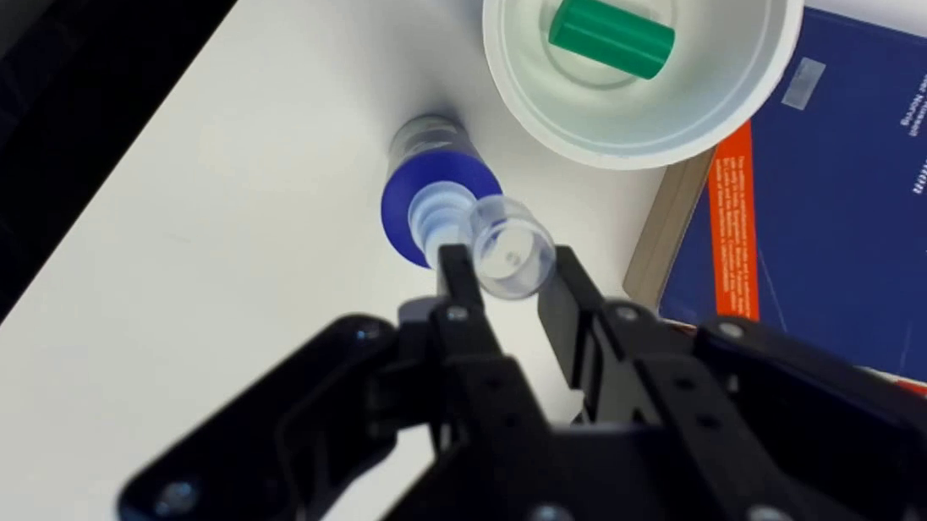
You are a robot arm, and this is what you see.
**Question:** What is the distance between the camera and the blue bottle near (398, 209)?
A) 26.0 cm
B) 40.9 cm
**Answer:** A

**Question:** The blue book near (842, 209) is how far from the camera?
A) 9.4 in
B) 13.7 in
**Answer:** B

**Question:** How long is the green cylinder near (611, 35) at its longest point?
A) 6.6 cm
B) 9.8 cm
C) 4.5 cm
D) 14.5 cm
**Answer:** A

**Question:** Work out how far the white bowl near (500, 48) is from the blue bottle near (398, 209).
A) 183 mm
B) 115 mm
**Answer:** B

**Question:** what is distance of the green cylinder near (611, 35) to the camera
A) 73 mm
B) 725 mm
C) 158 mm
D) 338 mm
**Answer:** D

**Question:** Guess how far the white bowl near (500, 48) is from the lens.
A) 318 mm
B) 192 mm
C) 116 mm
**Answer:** A

